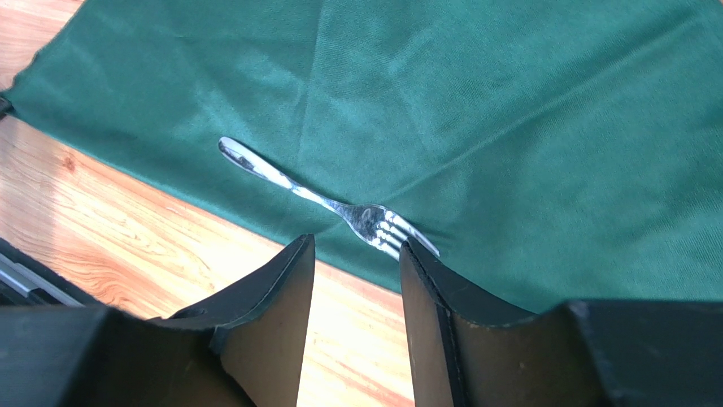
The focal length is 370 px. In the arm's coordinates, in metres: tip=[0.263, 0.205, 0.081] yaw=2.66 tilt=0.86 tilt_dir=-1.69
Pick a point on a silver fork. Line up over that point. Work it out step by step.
Silver fork: pixel (377, 225)
Spot straight below the gripper: (399, 221)
Error right in the picture ≈ -0.013 m
Error up in the picture ≈ -0.002 m
Picture right, in the arm's axes = (cos(yaw), sin(yaw)) = (cos(2.66), sin(2.66)) = (-0.886, 0.463)
Picture up, in the arm's axes = (-sin(yaw), cos(yaw)) = (-0.463, -0.886)
Move = error right · picture right + error up · picture up = -0.013 · (-0.886, 0.463) + (-0.002) · (-0.463, -0.886) = (0.012, -0.004) m
Goal = tip + move = (0.263, 0.205) + (0.012, -0.004) = (0.275, 0.201) m
Distance to move = √(0.012² + (-0.004)²) = 0.013 m
Lined up before the move (within 0.02 m)? 0.013 < 0.02, so yes
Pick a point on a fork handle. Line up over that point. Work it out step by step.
Fork handle: pixel (234, 150)
Spot straight below the gripper: (399, 221)
Error right in the picture ≈ -0.117 m
Error up in the picture ≈ 0.044 m
Picture right, in the arm's axes = (cos(yaw), sin(yaw)) = (cos(2.66), sin(2.66)) = (-0.886, 0.463)
Picture up, in the arm's axes = (-sin(yaw), cos(yaw)) = (-0.463, -0.886)
Move = error right · picture right + error up · picture up = -0.117 · (-0.886, 0.463) + 0.044 · (-0.463, -0.886) = (0.083, -0.093) m
Goal = tip + move = (0.263, 0.205) + (0.083, -0.093) = (0.346, 0.112) m
Distance to move = √(0.083² + (-0.093)²) = 0.125 m
Lined up before the move (within 0.02 m)? 0.125 ≥ 0.02, so no
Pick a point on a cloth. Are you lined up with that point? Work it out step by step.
Cloth: pixel (513, 117)
Spot straight below the gripper: (399, 221)
Error right in the picture ≈ 0.059 m
Error up in the picture ≈ 0.054 m
Picture right, in the arm's axes = (cos(yaw), sin(yaw)) = (cos(2.66), sin(2.66)) = (-0.886, 0.463)
Picture up, in the arm's axes = (-sin(yaw), cos(yaw)) = (-0.463, -0.886)
Move = error right · picture right + error up · picture up = 0.059 · (-0.886, 0.463) + 0.054 · (-0.463, -0.886) = (-0.077, -0.021) m
Goal = tip + move = (0.263, 0.205) + (-0.077, -0.021) = (0.186, 0.184) m
Distance to move = √((-0.077)² + (-0.021)²) = 0.080 m
Lined up (within 0.02 m)? 0.080 ≥ 0.02, so no
